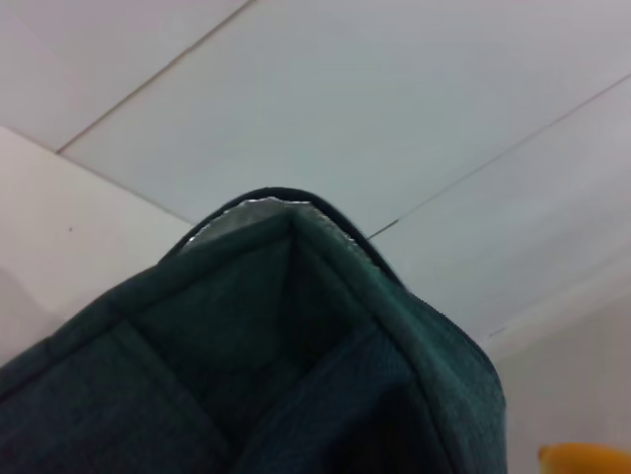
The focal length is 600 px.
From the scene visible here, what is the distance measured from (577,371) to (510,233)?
2.624 feet

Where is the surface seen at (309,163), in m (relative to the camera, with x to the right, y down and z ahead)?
(0.000, -0.071, 0.559)

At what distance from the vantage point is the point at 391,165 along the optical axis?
23.98 inches

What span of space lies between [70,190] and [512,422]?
1371 mm

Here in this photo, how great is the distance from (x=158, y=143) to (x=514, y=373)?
1.30 meters

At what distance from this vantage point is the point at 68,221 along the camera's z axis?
407 millimetres

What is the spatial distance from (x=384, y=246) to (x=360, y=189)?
0.15 m

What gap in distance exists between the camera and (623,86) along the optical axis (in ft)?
2.10

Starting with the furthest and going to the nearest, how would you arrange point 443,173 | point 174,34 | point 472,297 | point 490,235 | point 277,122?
point 472,297
point 490,235
point 443,173
point 277,122
point 174,34

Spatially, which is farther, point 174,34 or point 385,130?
point 385,130

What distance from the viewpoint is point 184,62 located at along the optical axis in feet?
1.36

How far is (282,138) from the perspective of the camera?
0.52 m

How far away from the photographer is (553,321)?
4.566 ft

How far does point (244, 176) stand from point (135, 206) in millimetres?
100

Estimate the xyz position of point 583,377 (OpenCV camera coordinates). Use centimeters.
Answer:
(67.0, 33.8, 148.4)

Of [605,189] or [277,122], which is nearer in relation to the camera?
[277,122]

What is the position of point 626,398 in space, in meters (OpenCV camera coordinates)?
(0.758, 0.379, 1.448)

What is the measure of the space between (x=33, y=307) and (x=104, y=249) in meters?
0.10

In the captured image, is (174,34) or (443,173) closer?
(174,34)

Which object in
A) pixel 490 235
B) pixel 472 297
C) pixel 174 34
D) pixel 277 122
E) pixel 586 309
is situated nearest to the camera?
pixel 174 34

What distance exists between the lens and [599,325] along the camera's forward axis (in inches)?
58.71

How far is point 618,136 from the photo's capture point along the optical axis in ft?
2.40

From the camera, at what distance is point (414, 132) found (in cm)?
57.7
